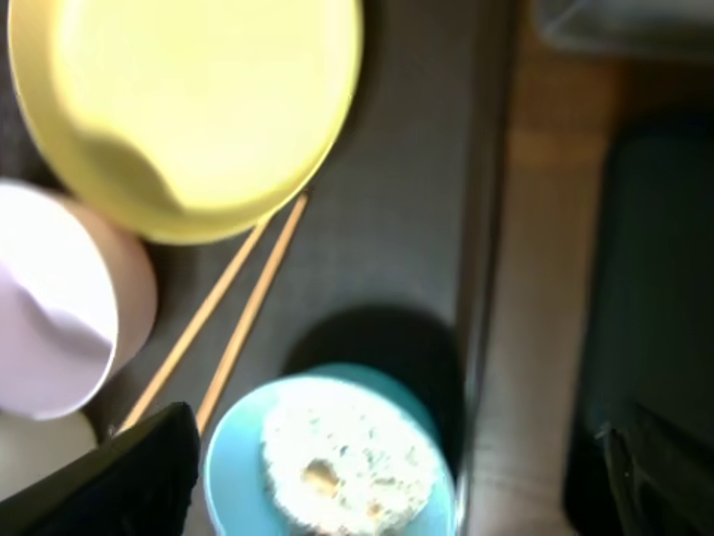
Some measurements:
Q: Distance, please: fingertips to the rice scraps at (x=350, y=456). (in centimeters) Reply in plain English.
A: Distance from the fingertips to the rice scraps at (x=350, y=456): 17.3 cm.
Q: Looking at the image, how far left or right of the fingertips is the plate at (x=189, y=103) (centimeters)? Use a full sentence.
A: To line the gripper up with the plate at (x=189, y=103), it needs to move 10.8 cm to the left.
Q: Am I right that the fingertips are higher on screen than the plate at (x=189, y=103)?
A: No.
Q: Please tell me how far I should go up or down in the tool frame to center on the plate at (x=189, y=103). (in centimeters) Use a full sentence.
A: The up/down offset of the plate at (x=189, y=103) from the tool axis, in the gripper's own frame, is 4.4 cm up.
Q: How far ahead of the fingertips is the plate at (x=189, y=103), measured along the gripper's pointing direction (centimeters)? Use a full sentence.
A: To be level with the plate at (x=189, y=103), the gripper must still advance 19.1 cm.
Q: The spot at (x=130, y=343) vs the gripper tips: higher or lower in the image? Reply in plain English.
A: In the image, the spot at (x=130, y=343) appears higher than the gripper tips.
